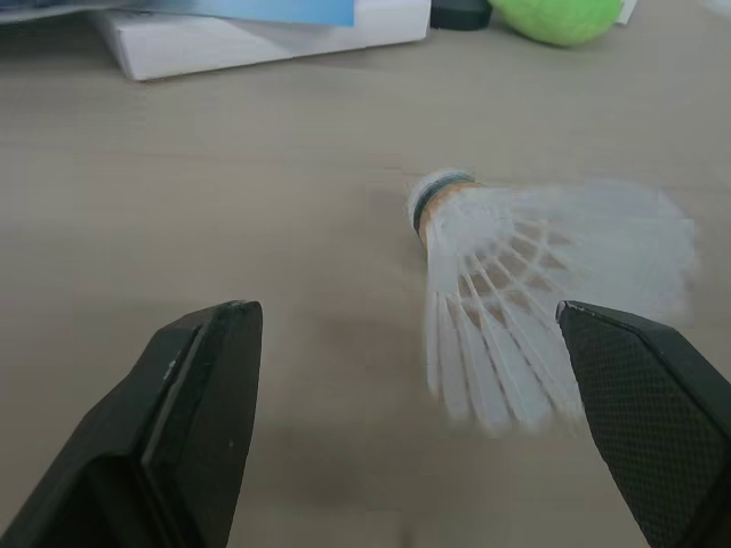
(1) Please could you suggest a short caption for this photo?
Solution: Shuttlecock between black gripper fingers
(2) Is pixel (149, 63) more remote from the camera than pixel (226, 368)? Reply YES or NO.
Solution: YES
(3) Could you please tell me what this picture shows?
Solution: A white shuttlecock lies on a light wooden-looking surface between the two dark fingers of a gripper.
(4) Quick sanity check: the white feathered shuttlecock near (507, 303) more than 31cm out from the camera? Reply YES or NO.
Solution: NO
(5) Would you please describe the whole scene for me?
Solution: A white shuttlecock with a dark band around its base rests on a pale, wood-toned surface, with its skirt fanning out towards the right. Two black gripper fingers reach in from the lower left and lower right. Along the top edge are a white box-like object with something blue on it, a small dark object and a bright green rounded object.
